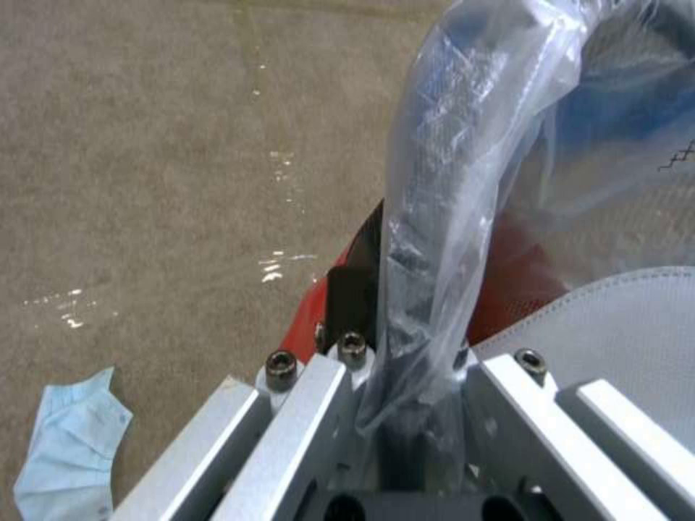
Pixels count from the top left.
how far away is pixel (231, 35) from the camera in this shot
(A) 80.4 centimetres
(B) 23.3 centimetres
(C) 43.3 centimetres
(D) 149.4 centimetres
A
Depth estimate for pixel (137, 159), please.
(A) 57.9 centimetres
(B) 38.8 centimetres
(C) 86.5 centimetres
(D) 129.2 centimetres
A
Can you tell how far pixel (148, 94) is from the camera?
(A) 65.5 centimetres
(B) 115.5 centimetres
A
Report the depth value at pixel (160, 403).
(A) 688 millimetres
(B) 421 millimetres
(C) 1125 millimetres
B
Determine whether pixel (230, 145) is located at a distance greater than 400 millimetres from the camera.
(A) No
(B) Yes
B
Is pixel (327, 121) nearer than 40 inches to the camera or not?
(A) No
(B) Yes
B
